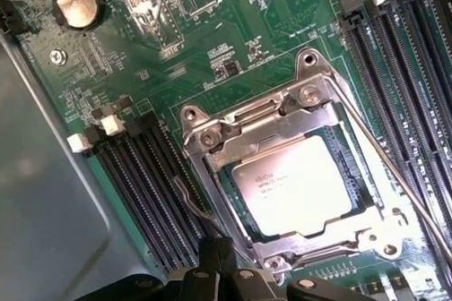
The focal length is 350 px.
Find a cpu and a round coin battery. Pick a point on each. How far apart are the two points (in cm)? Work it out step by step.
Cpu: pixel (292, 184), depth ≈ 15.3 cm
Round coin battery: pixel (77, 4), depth ≈ 15.4 cm
Difference across the image ≈ 12.3 cm
Depth difference = 15.4 - 15.3 = 0.1 cm
Straight-line distance = √(difference across the image² + depth difference²) = √(12.3² + 0.1²) = 12.3 cm
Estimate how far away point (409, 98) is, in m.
0.133
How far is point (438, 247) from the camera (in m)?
0.153
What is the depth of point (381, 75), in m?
0.137
